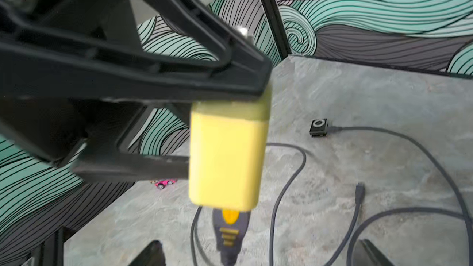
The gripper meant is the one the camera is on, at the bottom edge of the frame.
Move the end effector until it points at the yellow USB charger block @ (225, 159) — how far in each direction, sideways and vertical? Roughly is fine.
=> You'd go 1 centimetre to the left and 4 centimetres up.
